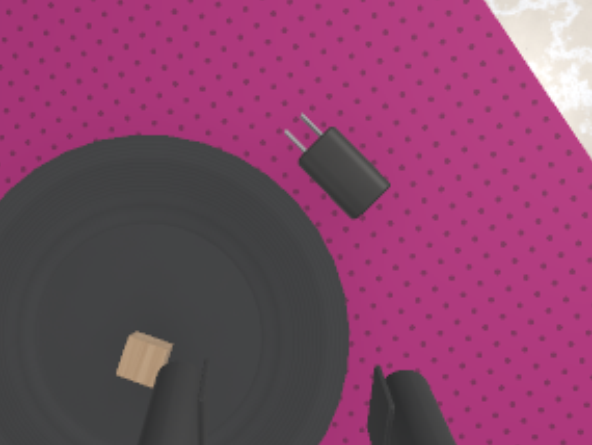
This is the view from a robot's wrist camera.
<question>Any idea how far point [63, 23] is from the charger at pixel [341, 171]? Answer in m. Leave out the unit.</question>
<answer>0.187</answer>
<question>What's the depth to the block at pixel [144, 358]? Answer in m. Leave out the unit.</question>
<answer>0.327</answer>
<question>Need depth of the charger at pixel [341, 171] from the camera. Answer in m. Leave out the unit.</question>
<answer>0.346</answer>
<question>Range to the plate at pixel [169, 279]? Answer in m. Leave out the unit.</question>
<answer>0.353</answer>
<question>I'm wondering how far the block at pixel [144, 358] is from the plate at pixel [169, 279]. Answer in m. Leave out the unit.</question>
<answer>0.051</answer>
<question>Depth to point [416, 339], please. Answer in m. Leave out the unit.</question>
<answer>0.365</answer>
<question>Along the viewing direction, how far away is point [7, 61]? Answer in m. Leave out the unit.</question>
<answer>0.359</answer>
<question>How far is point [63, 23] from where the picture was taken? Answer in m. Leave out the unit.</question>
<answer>0.363</answer>
